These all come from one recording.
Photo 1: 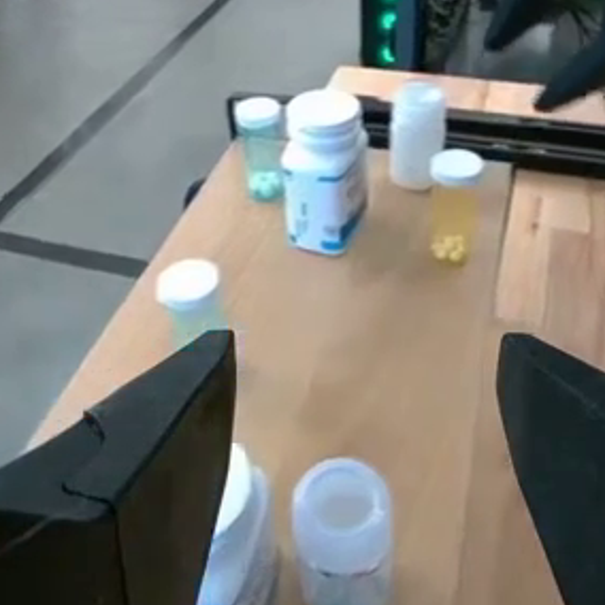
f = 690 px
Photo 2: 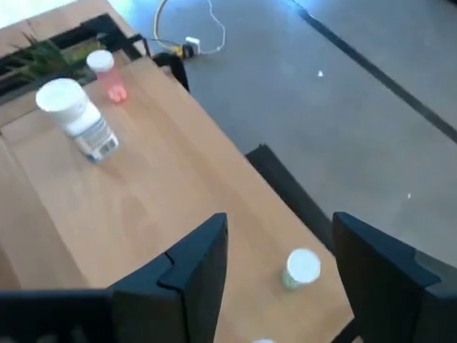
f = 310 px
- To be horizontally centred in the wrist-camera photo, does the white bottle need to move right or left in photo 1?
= left
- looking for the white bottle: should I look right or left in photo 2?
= left
